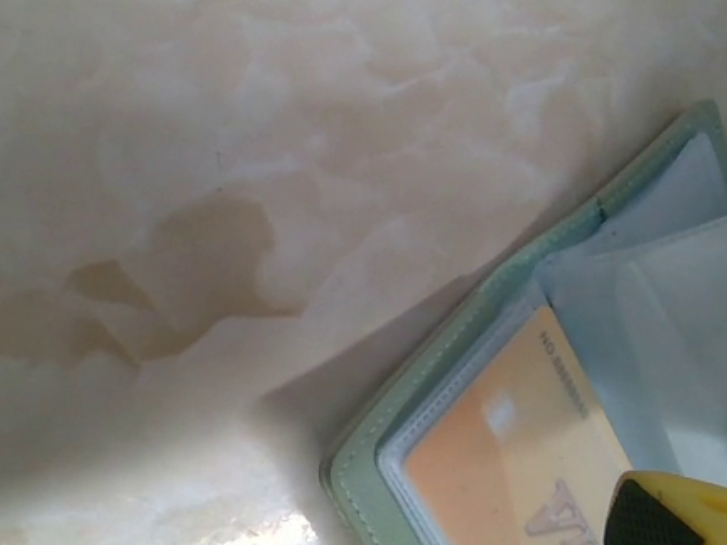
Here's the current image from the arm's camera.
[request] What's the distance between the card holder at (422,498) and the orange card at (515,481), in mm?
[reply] 26 millimetres
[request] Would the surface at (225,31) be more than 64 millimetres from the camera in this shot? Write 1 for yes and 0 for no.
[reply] 1
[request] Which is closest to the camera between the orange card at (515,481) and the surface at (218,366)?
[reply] the surface at (218,366)
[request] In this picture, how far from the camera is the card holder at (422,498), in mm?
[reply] 136 millimetres
